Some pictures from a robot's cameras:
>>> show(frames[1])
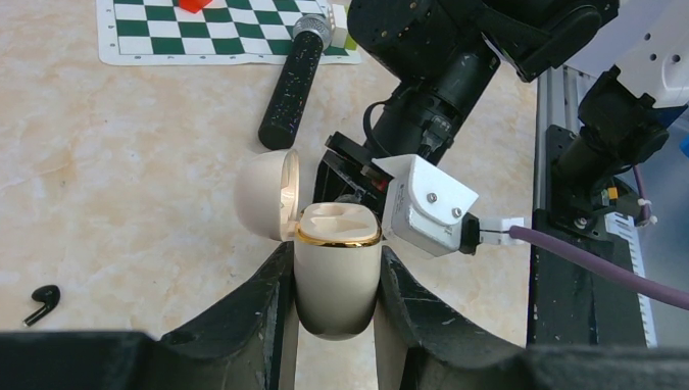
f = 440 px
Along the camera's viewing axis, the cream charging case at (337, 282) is 10.4 centimeters out.
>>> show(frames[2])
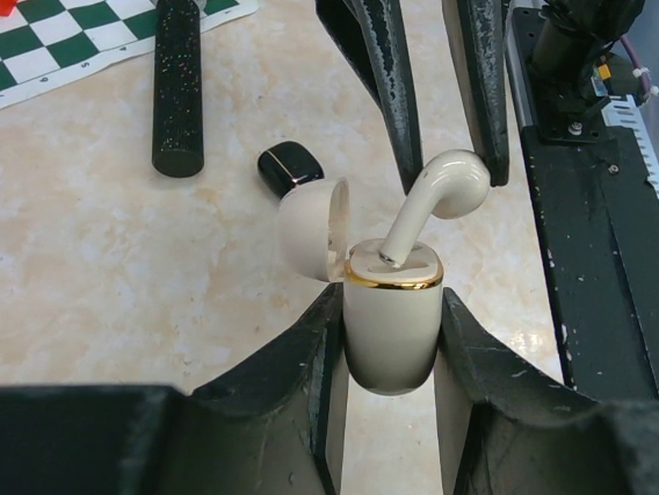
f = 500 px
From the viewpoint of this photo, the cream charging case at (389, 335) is 10.5 centimeters away.
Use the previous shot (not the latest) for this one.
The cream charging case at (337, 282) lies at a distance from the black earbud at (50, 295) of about 30.3 centimeters.
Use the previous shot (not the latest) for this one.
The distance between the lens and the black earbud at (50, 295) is 31.3 centimeters.
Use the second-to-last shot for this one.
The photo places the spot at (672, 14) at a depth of 40.8 centimeters.
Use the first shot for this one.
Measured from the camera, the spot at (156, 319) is 32.9 centimeters away.
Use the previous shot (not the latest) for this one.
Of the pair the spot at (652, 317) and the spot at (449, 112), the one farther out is the spot at (652, 317).
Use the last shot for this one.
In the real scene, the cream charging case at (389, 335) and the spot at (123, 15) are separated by 53.9 centimeters, point to point.
